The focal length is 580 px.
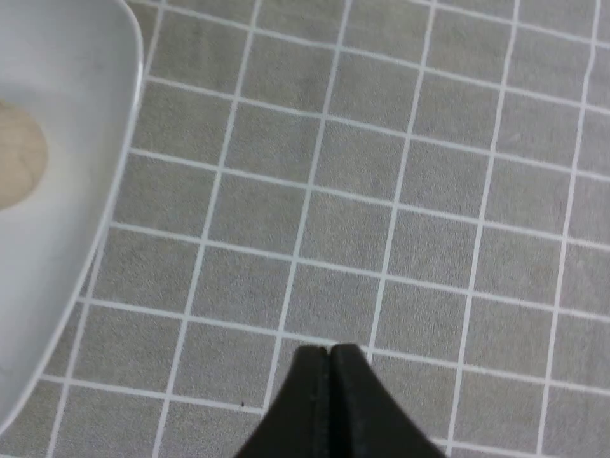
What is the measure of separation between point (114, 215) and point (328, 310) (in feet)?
0.40

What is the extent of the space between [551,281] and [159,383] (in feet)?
0.71

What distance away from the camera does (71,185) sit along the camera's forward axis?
290mm

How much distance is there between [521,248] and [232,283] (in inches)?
6.30

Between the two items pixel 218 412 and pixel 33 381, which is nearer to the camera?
pixel 33 381

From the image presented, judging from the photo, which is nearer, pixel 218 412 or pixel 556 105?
pixel 218 412

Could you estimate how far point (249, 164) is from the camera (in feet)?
1.02

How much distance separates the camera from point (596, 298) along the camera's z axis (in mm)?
321

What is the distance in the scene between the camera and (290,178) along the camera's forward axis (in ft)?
1.02

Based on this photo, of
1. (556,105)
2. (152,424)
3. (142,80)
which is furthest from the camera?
(556,105)

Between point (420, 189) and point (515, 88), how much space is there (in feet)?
0.27

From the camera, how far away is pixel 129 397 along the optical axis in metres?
0.28

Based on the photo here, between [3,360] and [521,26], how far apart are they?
332 millimetres

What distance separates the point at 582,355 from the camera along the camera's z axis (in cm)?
31.5

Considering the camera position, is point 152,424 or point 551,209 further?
point 551,209

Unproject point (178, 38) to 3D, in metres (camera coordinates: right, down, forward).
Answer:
(-0.069, -0.104, 0.316)

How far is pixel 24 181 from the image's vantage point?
0.26 meters

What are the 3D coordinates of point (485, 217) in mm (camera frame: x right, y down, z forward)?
(100, -6, 321)

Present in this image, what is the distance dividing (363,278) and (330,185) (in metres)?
0.05

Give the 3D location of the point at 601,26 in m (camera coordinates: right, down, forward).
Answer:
(0.176, -0.120, 0.347)

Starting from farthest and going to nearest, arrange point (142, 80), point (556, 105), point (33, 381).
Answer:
point (556, 105) → point (142, 80) → point (33, 381)

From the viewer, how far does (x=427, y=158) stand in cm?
32.2

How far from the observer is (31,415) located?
0.915 ft
